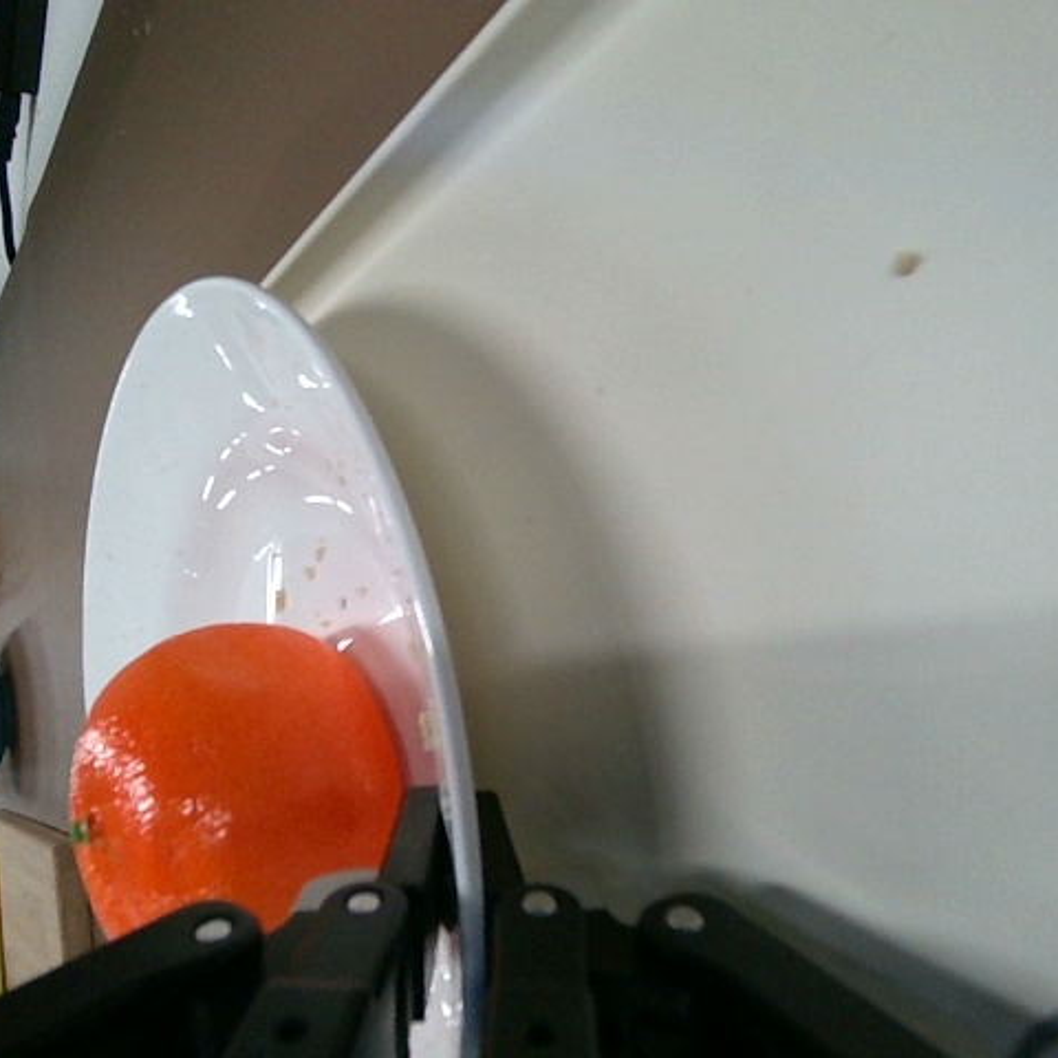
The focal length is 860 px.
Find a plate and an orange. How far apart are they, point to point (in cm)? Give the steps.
Plate: pixel (245, 490), depth ~ 23.7 cm
Orange: pixel (236, 759), depth ~ 16.5 cm
Difference across the image ~ 6.0 cm
Depth difference = 23.7 - 16.5 = 7.2 cm
Straight-line distance = sqrt(difference across the image**2 + depth difference**2) = sqrt(6.0**2 + 7.2**2) = 9.4 cm
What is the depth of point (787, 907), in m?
0.123
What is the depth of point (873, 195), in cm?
11.0
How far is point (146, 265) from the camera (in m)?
0.355
